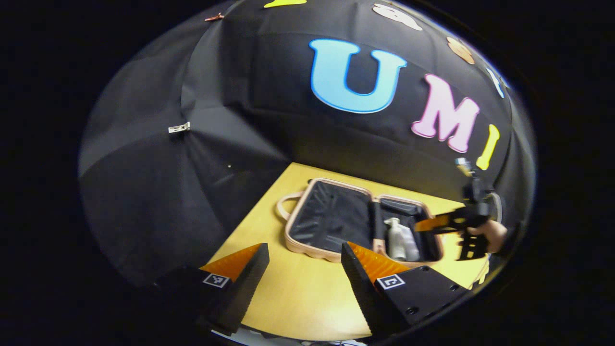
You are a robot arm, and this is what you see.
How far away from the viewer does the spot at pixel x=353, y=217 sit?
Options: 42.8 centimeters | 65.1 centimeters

42.8 centimeters

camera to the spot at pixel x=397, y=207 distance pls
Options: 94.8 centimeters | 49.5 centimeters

49.5 centimeters

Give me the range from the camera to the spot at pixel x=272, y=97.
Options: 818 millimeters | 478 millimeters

478 millimeters

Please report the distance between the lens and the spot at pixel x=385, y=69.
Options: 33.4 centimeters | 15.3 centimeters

33.4 centimeters

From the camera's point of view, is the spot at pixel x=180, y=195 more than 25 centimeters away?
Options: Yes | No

Yes

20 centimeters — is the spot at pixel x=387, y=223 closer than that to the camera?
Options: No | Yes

No

